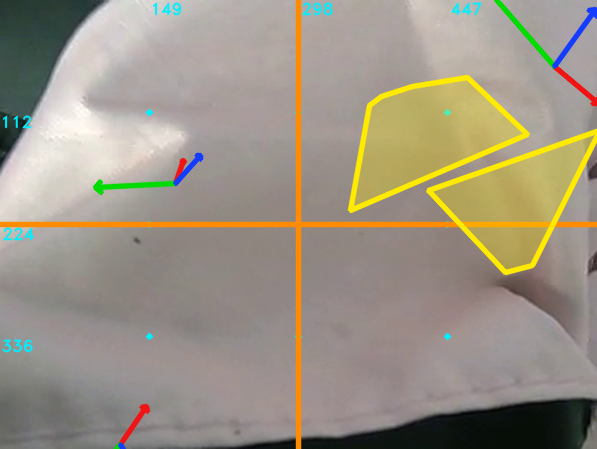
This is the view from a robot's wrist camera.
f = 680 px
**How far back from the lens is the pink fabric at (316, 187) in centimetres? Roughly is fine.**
7 centimeters.

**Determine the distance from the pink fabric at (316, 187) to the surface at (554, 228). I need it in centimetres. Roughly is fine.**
3 centimeters.

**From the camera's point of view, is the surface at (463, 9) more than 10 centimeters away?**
No.

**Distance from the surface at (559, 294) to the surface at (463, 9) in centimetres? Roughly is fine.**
3 centimeters.

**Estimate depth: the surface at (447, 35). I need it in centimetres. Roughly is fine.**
8 centimeters.

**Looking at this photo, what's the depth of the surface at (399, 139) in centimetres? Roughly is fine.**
8 centimeters.

